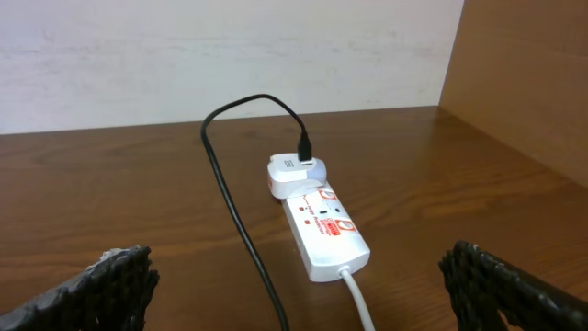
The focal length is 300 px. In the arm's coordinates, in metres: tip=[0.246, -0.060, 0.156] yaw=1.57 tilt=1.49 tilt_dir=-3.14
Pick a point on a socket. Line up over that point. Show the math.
Socket: pixel (327, 229)
Going straight down, the gripper lands: below the image
Offset right in the image: about 0.037 m
Offset up in the image: about 0.167 m
Image right, in the arm's axes = (cos(yaw), sin(yaw)) = (cos(1.57), sin(1.57)) = (0.001, 1.000)
Image up, in the arm's axes = (-sin(yaw), cos(yaw)) = (-1.000, 0.001)
Move = offset right * image right + offset up * image up = 0.037 * (0.001, 1.000) + 0.167 * (-1.000, 0.001) = (-0.167, 0.037) m
New position = tip + move = (0.246, -0.060) + (-0.167, 0.037) = (0.079, -0.023) m
Length of the move = sqrt((-0.167)^2 + 0.037^2) = 0.171 m
Already lined up (within 0.02 m)? 0.171 >= 0.02, so no
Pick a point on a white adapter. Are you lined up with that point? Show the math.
White adapter: pixel (289, 175)
Going straight down, the gripper lands: below the image
Offset right in the image: about -0.002 m
Offset up in the image: about 0.233 m
Image right, in the arm's axes = (cos(yaw), sin(yaw)) = (cos(1.57), sin(1.57)) = (0.001, 1.000)
Image up, in the arm's axes = (-sin(yaw), cos(yaw)) = (-1.000, 0.001)
Move = offset right * image right + offset up * image up = -0.002 * (0.001, 1.000) + 0.233 * (-1.000, 0.001) = (-0.233, -0.002) m
New position = tip + move = (0.246, -0.060) + (-0.233, -0.002) = (0.013, -0.062) m
Length of the move = sqrt((-0.233)^2 + (-0.002)^2) = 0.233 m
Lined up (within 0.02 m)? 0.233 >= 0.02, so no
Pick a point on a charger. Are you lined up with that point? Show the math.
Charger: pixel (241, 233)
Going straight down, the gripper lands: below the image
Offset right in the image: about -0.054 m
Offset up in the image: about 0.181 m
Image right, in the arm's axes = (cos(yaw), sin(yaw)) = (cos(1.57), sin(1.57)) = (0.001, 1.000)
Image up, in the arm's axes = (-sin(yaw), cos(yaw)) = (-1.000, 0.001)
Move = offset right * image right + offset up * image up = -0.054 * (0.001, 1.000) + 0.181 * (-1.000, 0.001) = (-0.181, -0.054) m
New position = tip + move = (0.246, -0.060) + (-0.181, -0.054) = (0.065, -0.114) m
Length of the move = sqrt((-0.181)^2 + (-0.054)^2) = 0.189 m
Lined up (within 0.02 m)? 0.189 >= 0.02, so no
